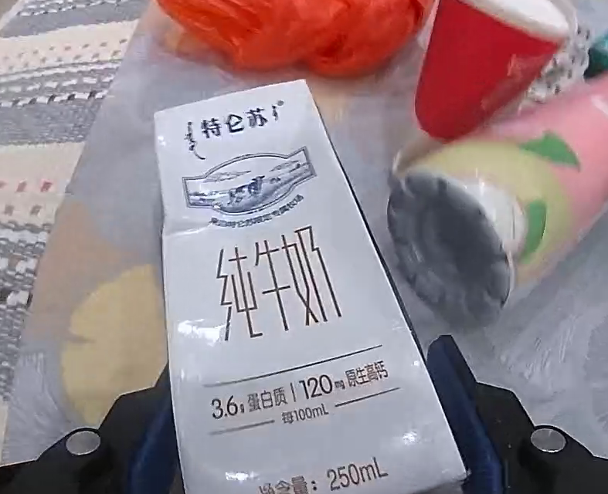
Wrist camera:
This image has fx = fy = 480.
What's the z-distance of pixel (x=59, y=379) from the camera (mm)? 130 millimeters.
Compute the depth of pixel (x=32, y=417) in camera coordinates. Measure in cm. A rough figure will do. 12 centimeters.
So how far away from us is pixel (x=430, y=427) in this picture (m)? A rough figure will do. 0.09 meters.
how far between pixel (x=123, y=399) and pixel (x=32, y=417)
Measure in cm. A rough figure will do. 6 centimeters.
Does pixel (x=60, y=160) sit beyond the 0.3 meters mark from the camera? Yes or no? No.
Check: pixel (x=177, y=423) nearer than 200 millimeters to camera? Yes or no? Yes.
